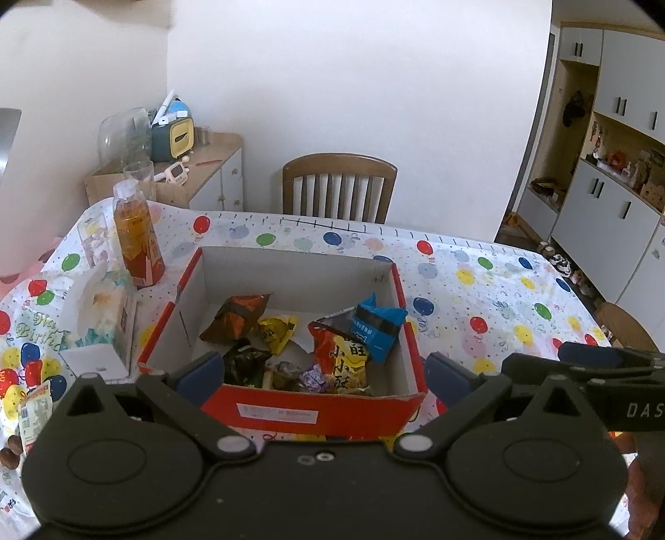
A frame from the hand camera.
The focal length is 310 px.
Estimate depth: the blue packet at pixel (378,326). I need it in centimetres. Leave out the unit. 34.4
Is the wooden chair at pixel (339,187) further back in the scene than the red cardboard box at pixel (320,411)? Yes
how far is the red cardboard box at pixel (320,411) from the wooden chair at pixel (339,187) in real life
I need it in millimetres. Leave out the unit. 1011
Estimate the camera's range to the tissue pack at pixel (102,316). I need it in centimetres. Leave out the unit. 31.4
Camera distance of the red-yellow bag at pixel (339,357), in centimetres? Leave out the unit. 33.5
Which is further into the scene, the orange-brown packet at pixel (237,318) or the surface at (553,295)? surface at (553,295)
